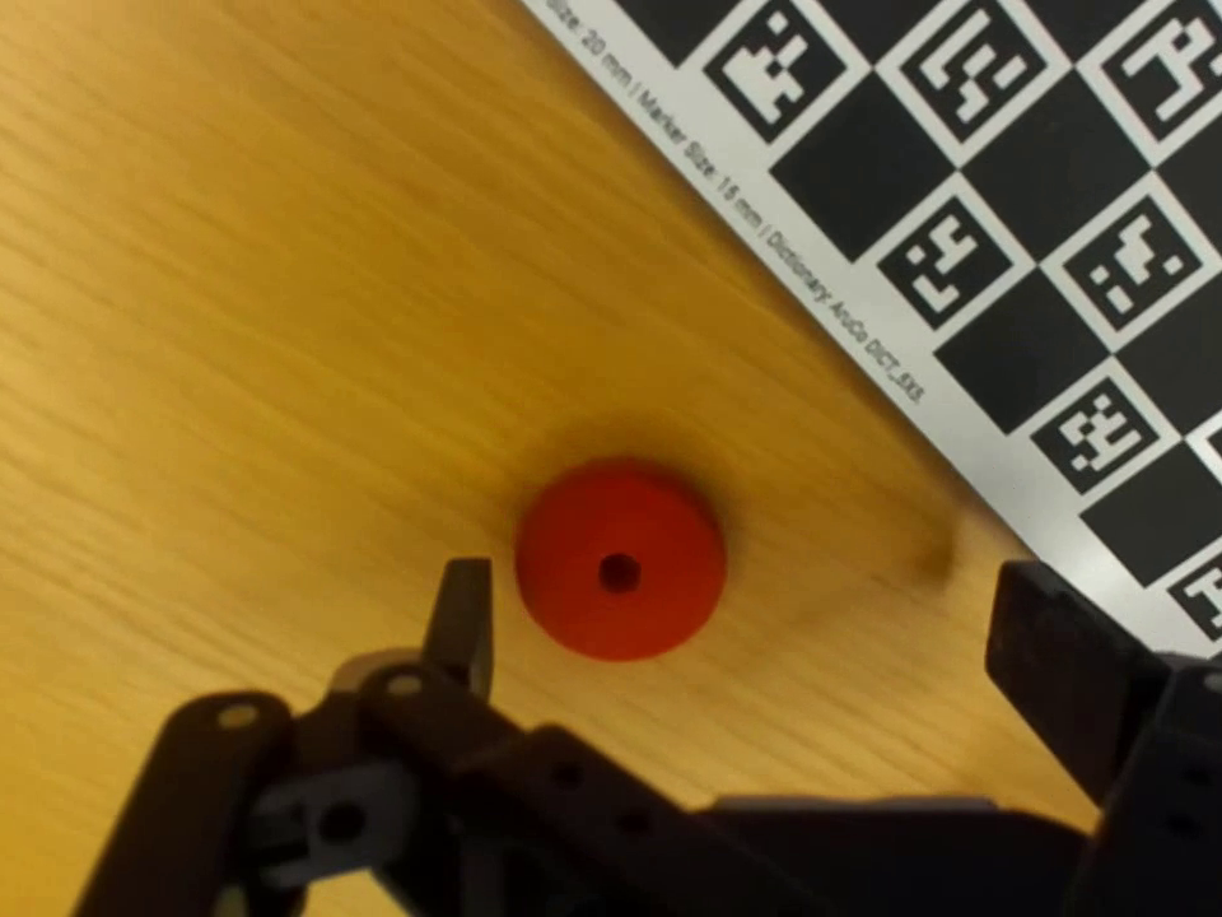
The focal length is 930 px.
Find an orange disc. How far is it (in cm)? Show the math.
Pixel: (619, 549)
Endpoints: (516, 560), (724, 560)
Span in pixels = 724 − 516 = 208 px
Physical span ≈ 3.6 cm
Distance from the camera = focal length × physical span ÷ span in pixels = 930 × 3.6 ÷ 208 = 16.1 cm
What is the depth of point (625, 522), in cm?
15.8
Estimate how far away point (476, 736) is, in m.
0.103
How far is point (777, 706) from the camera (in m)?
0.180
